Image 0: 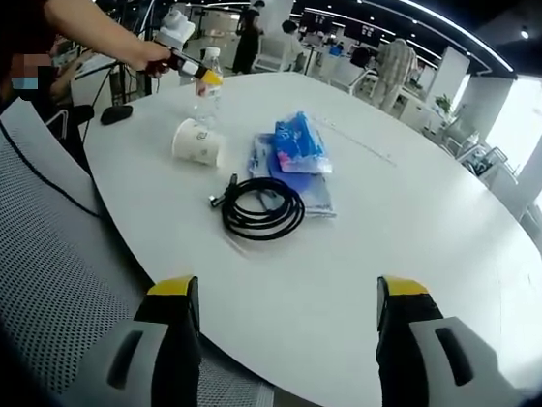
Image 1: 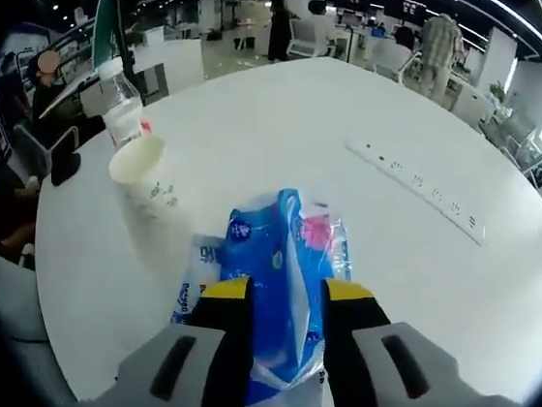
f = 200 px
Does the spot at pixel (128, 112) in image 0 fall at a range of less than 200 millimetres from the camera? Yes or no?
No

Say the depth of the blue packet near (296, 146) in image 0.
Its depth is about 354 millimetres.

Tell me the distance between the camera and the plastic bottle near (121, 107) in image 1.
About 167 millimetres from the camera.

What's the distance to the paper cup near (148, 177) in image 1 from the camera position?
The paper cup near (148, 177) in image 1 sits about 161 millimetres away.

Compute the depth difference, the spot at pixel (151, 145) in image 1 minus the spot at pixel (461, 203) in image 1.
Looks like -52 millimetres.

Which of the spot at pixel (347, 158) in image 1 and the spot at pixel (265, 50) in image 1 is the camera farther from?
It would be the spot at pixel (265, 50) in image 1.

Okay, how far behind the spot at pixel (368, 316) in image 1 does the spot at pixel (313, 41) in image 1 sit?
My estimate is 1883 millimetres.

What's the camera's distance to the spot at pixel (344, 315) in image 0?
Looks like 205 millimetres.

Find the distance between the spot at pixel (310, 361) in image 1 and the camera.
I'd say 97 millimetres.

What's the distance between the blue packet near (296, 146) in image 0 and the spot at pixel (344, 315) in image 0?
Just about 282 millimetres.

